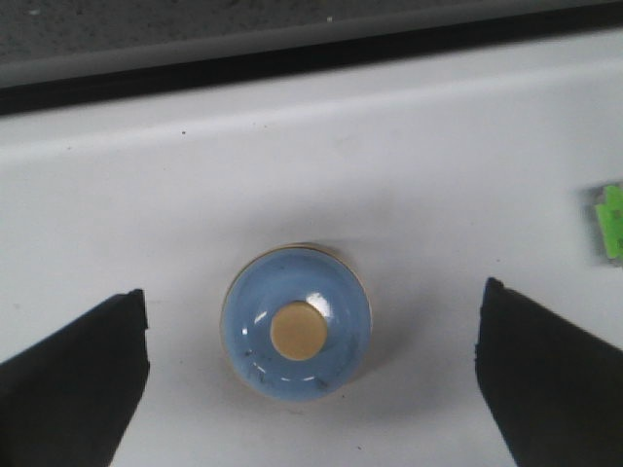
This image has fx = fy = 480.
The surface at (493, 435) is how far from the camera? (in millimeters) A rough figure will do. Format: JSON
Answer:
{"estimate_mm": 209}
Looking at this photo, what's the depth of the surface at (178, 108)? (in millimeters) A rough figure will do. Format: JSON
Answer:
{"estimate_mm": 224}
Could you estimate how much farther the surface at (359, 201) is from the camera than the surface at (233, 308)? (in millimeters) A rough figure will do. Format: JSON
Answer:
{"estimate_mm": 41}
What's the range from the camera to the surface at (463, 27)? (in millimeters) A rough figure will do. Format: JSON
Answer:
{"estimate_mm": 236}
